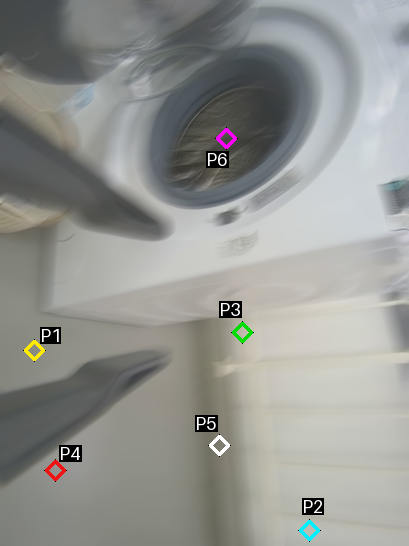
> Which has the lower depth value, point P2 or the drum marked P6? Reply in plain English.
In the depth comparison of point P2 and the drum marked P6, the closer one is the drum marked P6.
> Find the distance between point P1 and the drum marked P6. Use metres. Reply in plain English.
The drum marked P6 lies at a distance from point P1 of about 0.791 metres.
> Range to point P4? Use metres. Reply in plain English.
The distance from the camera to point P4 comes out to 0.564 metres.
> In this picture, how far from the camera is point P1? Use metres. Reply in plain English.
In camera coordinates, point P1 has a depth of 0.583 metres.
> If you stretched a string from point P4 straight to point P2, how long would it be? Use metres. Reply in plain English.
The straight-line distance between point P4 and point P2 is 1.076 metres.
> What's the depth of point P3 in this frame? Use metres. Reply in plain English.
Seen from the camera, point P3 lies at a depth of 1.435 metres.
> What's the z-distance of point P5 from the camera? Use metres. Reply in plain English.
The estimated depth of point P5 from the camera is 1.168 metres.
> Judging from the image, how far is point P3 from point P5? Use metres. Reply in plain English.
The real-world distance between point P3 and point P5 is approximately 0.524 metres.
